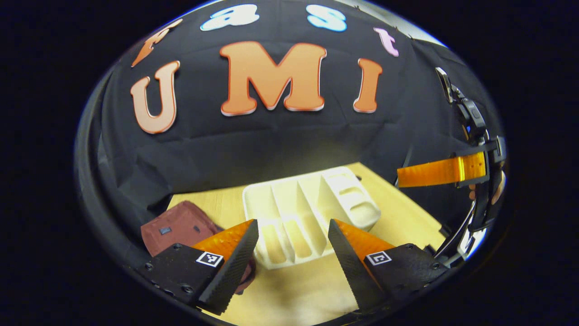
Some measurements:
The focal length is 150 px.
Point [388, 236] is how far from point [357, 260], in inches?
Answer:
12
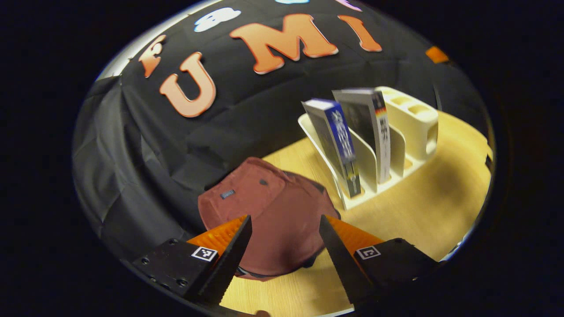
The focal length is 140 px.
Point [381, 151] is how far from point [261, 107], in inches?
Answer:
18
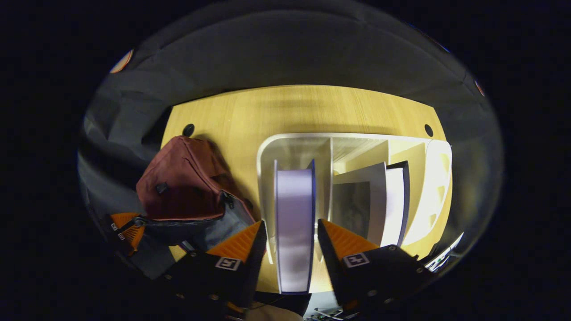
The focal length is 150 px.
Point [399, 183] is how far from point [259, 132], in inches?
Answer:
13
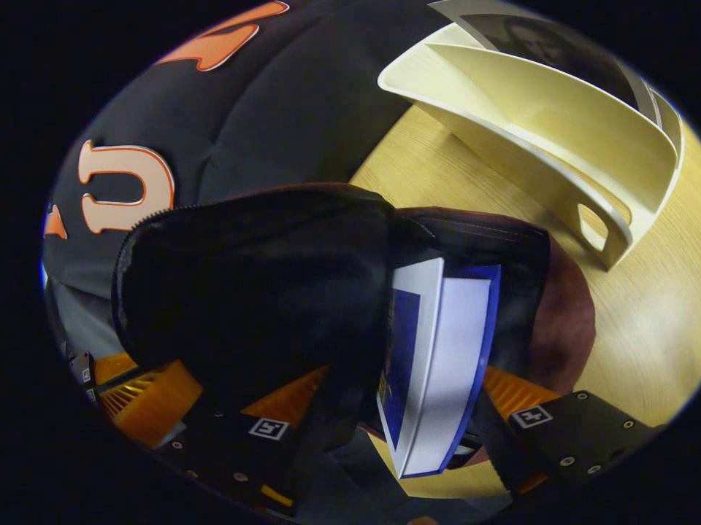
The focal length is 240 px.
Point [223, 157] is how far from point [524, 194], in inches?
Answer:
18
